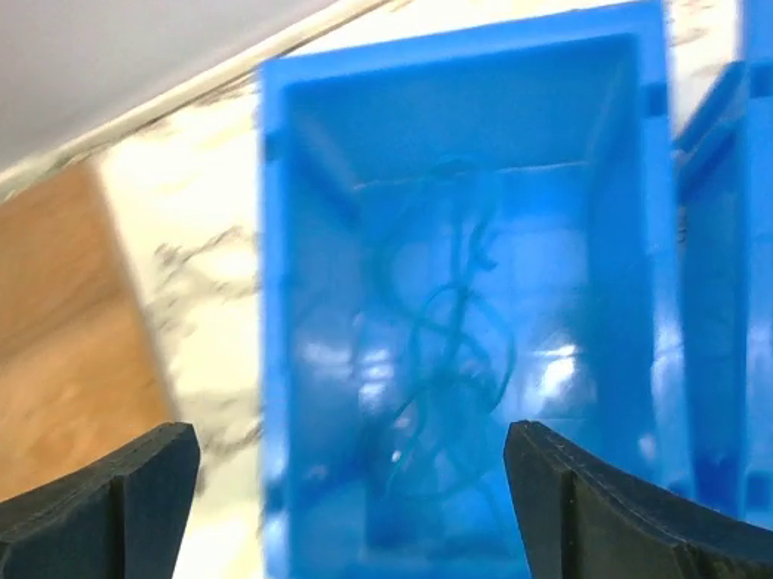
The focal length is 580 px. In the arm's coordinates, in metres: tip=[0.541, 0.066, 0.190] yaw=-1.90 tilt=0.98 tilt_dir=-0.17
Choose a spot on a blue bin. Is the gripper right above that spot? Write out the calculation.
Blue bin: pixel (467, 326)
Going straight down, the gripper lands at: (436, 423)
Offset right in the picture ≈ 0.018 m
Offset up in the picture ≈ 0.050 m
Picture right, in the arm's axes = (cos(yaw), sin(yaw)) = (cos(-1.90), sin(-1.90)) = (-0.323, -0.946)
Picture up, in the arm's axes = (-sin(yaw), cos(yaw)) = (0.946, -0.323)
Move = offset right * picture right + offset up * picture up = 0.018 * (-0.323, -0.946) + 0.050 * (0.946, -0.323) = (0.041, -0.033) m
Goal = tip + move = (0.541, 0.066) + (0.041, -0.033) = (0.582, 0.033) m
Distance to move = sqrt(0.041^2 + (-0.033)^2) = 0.053 m
Lined up (within 0.02 m)? 0.053 >= 0.02, so no
